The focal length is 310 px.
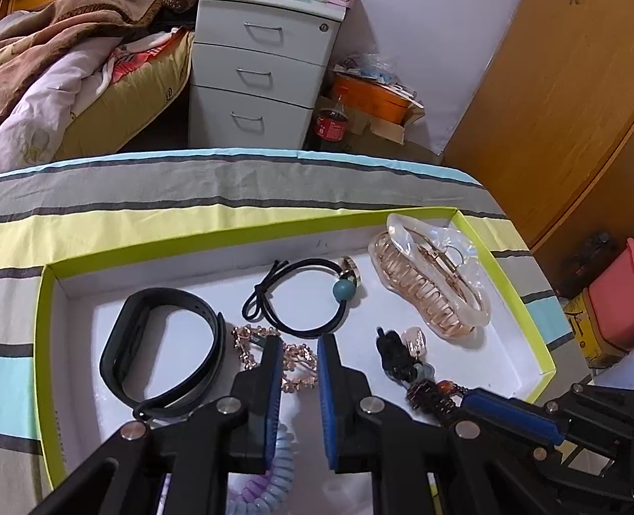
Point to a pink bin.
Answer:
[629, 310]

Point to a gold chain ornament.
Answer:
(298, 369)

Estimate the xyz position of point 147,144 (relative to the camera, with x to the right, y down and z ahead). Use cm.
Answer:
(-57.0, -38.9, 90.6)

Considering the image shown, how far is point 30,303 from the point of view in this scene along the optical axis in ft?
0.397

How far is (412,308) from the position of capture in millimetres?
196

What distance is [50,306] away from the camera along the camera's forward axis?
107 mm

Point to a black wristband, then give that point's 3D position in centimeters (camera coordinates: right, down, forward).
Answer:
[161,346], at (-7.6, 4.4, 13.6)

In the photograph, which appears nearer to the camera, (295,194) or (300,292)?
(300,292)

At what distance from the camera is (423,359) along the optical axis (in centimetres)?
17.6

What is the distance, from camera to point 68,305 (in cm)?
12.5

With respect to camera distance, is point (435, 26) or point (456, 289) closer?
point (456, 289)

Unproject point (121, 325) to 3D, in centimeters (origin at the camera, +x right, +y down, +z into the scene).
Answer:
(-8.7, 3.0, 11.9)

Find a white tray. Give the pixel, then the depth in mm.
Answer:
(44, 346), 93 mm

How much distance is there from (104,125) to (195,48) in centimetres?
36.9

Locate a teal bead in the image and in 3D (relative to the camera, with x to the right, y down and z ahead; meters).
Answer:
(343, 291), at (0.015, 0.019, 0.175)

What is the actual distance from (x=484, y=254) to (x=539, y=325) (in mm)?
102

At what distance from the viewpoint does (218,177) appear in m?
0.220

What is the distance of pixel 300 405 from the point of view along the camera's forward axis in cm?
14.0

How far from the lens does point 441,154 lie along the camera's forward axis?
4.431ft

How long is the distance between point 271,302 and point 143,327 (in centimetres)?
7.0

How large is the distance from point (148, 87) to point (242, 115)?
311 mm

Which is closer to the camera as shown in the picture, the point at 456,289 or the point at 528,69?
the point at 456,289
